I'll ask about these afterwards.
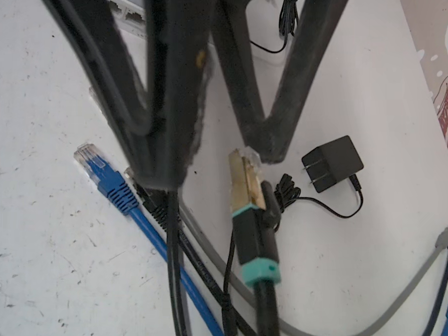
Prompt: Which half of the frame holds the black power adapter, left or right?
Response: right

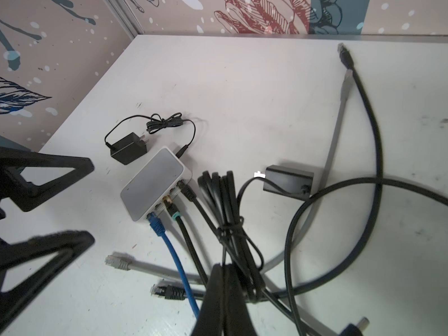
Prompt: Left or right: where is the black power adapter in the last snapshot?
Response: left

